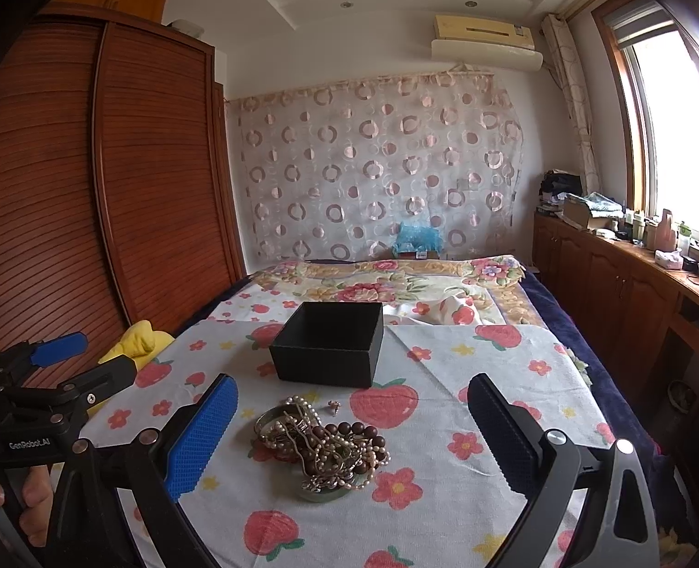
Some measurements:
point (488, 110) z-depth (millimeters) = 1651
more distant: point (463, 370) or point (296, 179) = point (296, 179)
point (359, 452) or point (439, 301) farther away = point (439, 301)
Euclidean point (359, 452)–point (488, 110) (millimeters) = 2295
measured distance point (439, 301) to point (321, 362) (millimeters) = 807
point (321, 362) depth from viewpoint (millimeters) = 326
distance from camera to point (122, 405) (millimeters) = 295
